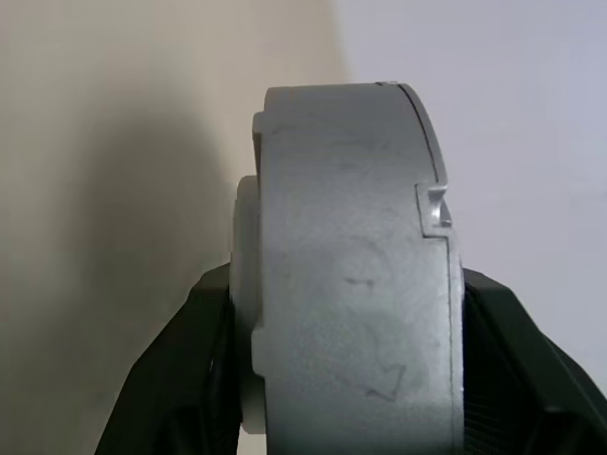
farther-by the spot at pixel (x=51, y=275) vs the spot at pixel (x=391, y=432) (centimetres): 2.7
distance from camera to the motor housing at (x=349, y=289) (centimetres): 6.2
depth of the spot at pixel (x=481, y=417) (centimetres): 6.9
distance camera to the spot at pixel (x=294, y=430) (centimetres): 6.2
